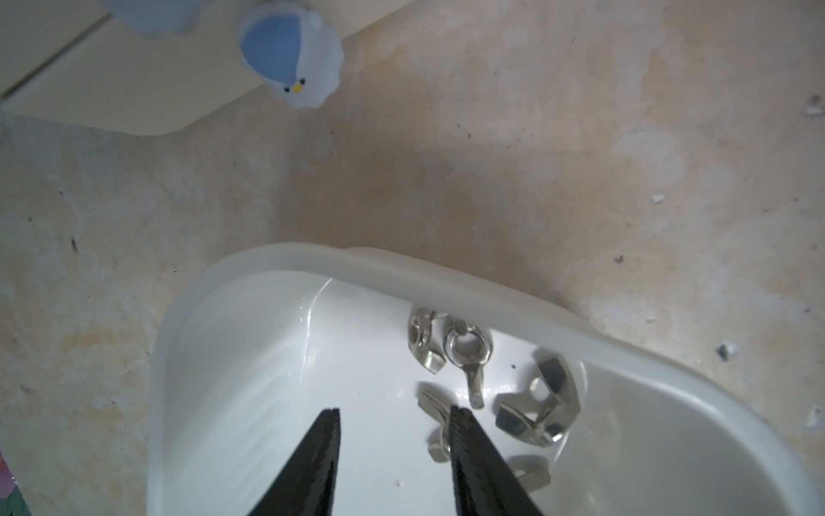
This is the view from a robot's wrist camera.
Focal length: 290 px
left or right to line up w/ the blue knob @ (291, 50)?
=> Left
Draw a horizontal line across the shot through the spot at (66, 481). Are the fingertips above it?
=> Yes
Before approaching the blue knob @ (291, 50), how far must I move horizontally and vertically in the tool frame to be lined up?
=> 32 millimeters to the left and 101 millimeters up
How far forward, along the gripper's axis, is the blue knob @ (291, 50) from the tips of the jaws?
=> Around 38 millimeters
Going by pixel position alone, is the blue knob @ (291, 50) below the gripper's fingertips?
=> No
